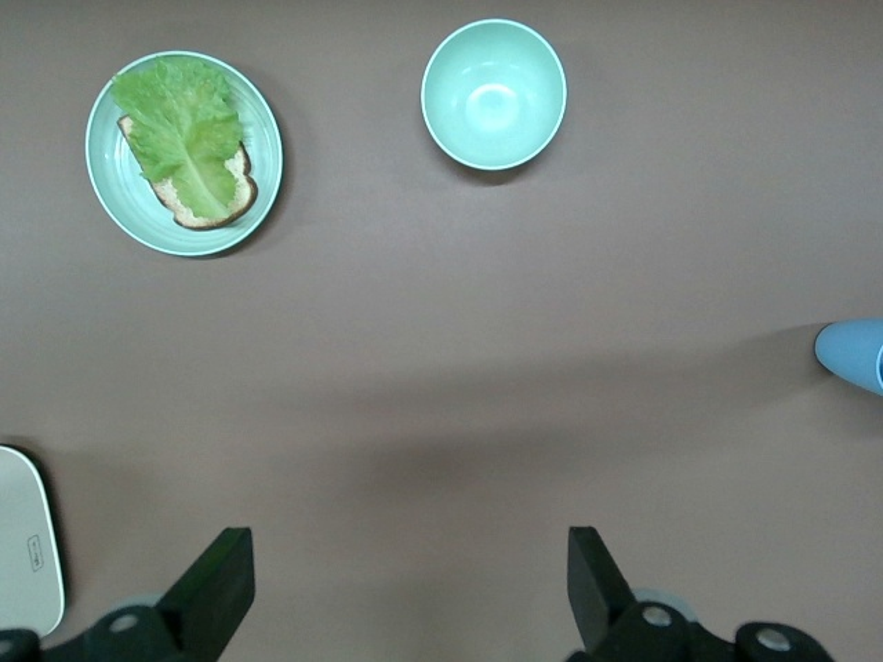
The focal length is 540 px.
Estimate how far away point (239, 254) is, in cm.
56.7
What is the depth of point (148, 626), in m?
0.103
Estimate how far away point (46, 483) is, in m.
0.606
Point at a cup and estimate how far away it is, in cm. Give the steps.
Pixel: (850, 344)
Edges: (849, 320), (849, 381)
Size in pixels = 381 - 320 = 61 px
True size: about 6.2 cm
Distance = focal length * true size / size in pixels = 540 * 6.2 / 61 = 54.9 cm
